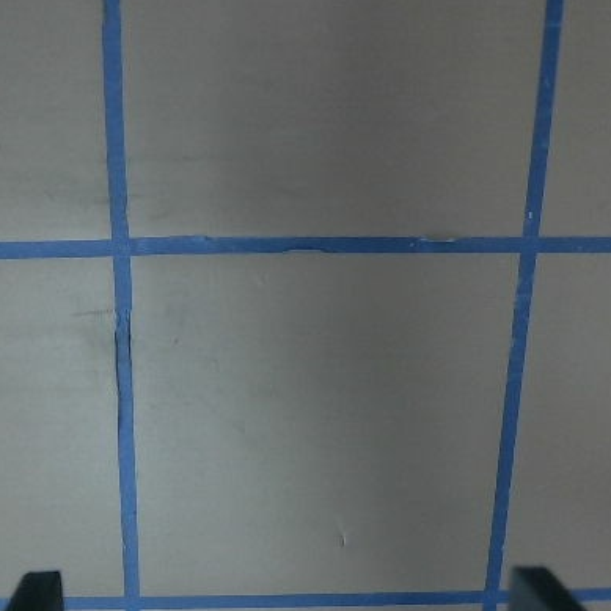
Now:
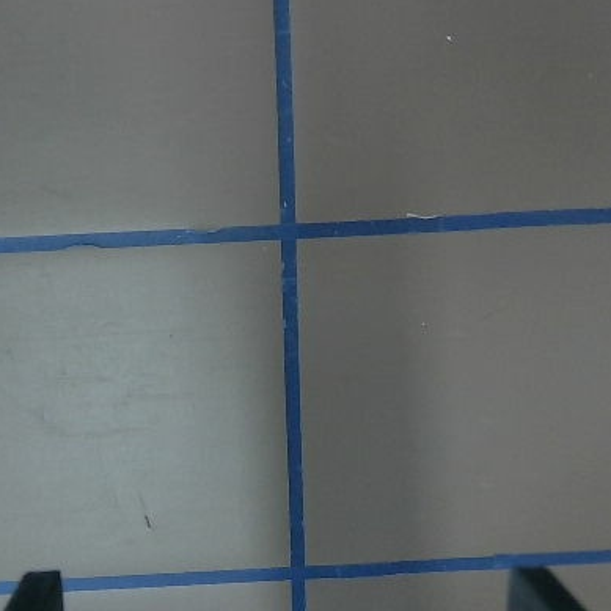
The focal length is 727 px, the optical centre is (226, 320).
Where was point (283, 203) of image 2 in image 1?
[528, 214]
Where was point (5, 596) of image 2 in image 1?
[184, 610]
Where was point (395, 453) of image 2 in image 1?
[607, 480]
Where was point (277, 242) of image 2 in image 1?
[516, 255]
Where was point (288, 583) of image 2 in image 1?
[479, 607]
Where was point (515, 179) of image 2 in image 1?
out of view
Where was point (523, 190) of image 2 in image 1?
out of view
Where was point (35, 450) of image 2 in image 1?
[231, 463]
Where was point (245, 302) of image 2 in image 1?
[473, 317]
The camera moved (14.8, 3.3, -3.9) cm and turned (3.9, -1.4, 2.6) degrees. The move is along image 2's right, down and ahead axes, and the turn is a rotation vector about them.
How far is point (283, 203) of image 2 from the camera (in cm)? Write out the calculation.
Same point in image 1: (528, 214)
Lens distortion: small
With the camera's turn undone = (528, 214) rotated by (-3.9, 1.4, -2.6) degrees = (542, 249)
Disparity in x = 542 - 283 = 259 px
Pixels from centre = 542 - 226 = 316 px
Depth = (focal length × move right - pixels from centre × move ahead) / disparity = (727 × 14.8 - 316 × (-3.9)) / 259 = (10759.6 - (-1232.4)) / 259 = 11992 / 259 = 46.3 cm
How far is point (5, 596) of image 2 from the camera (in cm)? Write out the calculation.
Same point in image 1: (184, 610)
Lens distortion: small
With the camera's turn undone = (184, 610) rotated by (-3.9, 1.4, -2.6) degrees = (216, 670)
Disparity in x = 216 - 5 = 211 px
Pixels from centre = 216 - 226 = -10 px
Depth = (focal length × move right - pixels from centre × move ahead) / disparity = (727 × 14.8 - (-10) × (-3.9)) / 211 = (10759.6 - 39) / 211 = 10720.6 / 211 = 50.8 cm
